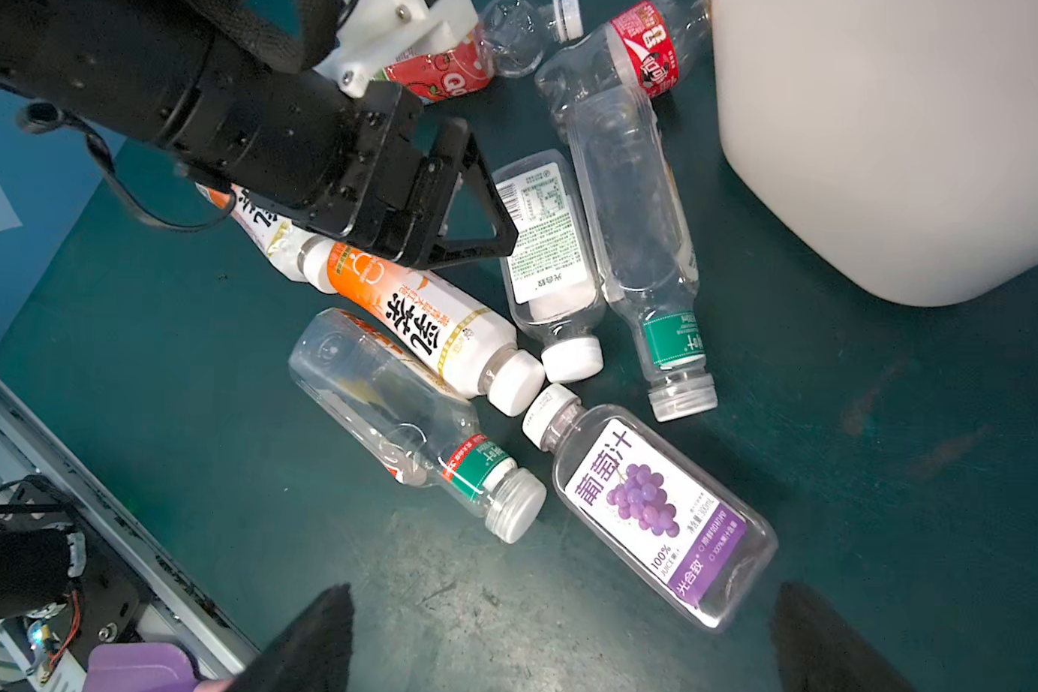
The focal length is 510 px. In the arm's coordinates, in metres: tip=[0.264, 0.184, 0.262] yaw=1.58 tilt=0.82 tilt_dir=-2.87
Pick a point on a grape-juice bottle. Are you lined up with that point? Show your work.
Grape-juice bottle: at (667, 517)
Going straight down, the gripper lands at: (649, 536)
Gap right in the picture ≈ 0.010 m
Gap up in the picture ≈ 0.009 m
Picture right, in the arm's axes = (cos(yaw), sin(yaw)) = (cos(1.58), sin(1.58)) = (-0.009, 1.000)
Picture up, in the arm's axes = (-sin(yaw), cos(yaw)) = (-1.000, -0.009)
Move = gap right · picture right + gap up · picture up = 0.010 · (-0.009, 1.000) + 0.009 · (-1.000, -0.009) = (-0.009, 0.010) m
Target = tip + move = (0.264, 0.184) + (-0.009, 0.010) = (0.255, 0.194) m
Distance to move = √((-0.009)² + 0.010²) = 0.013 m
Lined up (within 0.02 m)? 0.013 < 0.02, so yes
